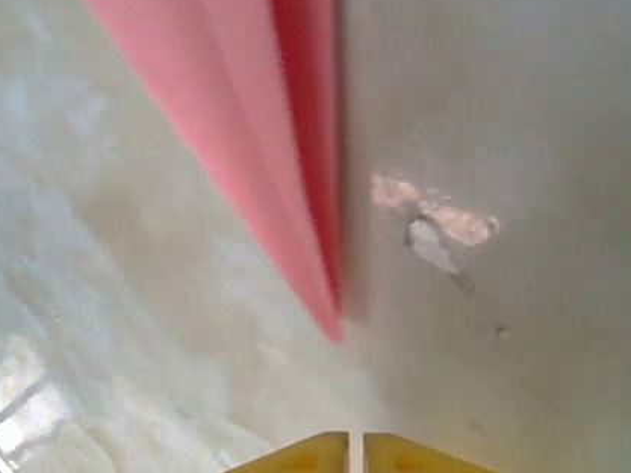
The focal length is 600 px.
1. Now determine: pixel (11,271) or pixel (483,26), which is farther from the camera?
Pixel (11,271).
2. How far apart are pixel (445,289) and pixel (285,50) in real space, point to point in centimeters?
3.9 centimeters.
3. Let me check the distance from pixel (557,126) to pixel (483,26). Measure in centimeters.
1.4 centimeters.
